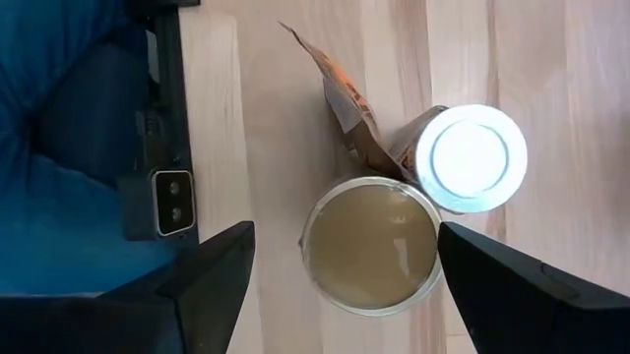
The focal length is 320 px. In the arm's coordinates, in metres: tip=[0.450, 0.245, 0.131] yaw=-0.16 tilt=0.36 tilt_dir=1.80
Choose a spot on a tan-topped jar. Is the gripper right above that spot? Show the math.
Tan-topped jar: at (369, 244)
Going straight down, the gripper lands at: (349, 223)
Offset right in the image ≈ 0.008 m
Offset up in the image ≈ -0.008 m
Image right, in the arm's axes = (cos(yaw), sin(yaw)) = (cos(-0.16), sin(-0.16)) = (0.987, -0.159)
Image up, in the arm's axes = (-sin(yaw), cos(yaw)) = (0.159, 0.987)
Move = offset right × image right + offset up × image up = 0.008 × (0.987, -0.159) + (-0.008) × (0.159, 0.987) = (0.007, -0.009) m
Goal = tip + move = (0.450, 0.245) + (0.007, -0.009) = (0.457, 0.236) m
Length of the move = √(0.007² + (-0.009)²) = 0.011 m
Lined up (within 0.02 m)? 0.011 < 0.02, so yes
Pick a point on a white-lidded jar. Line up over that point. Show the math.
White-lidded jar: at (471, 156)
Going straight down, the gripper lands at: (349, 223)
Offset right in the image ≈ 0.048 m
Offset up in the image ≈ 0.027 m
Image right, in the arm's axes = (cos(yaw), sin(yaw)) = (cos(-0.16), sin(-0.16)) = (0.987, -0.159)
Image up, in the arm's axes = (-sin(yaw), cos(yaw)) = (0.159, 0.987)
Move = offset right × image right + offset up × image up = 0.048 × (0.987, -0.159) + 0.027 × (0.159, 0.987) = (0.052, 0.019) m
Goal = tip + move = (0.450, 0.245) + (0.052, 0.019) = (0.502, 0.264) m
Length of the move = √(0.052² + 0.019²) = 0.055 m
Lined up before the move (within 0.02 m)? 0.055 ≥ 0.02, so no
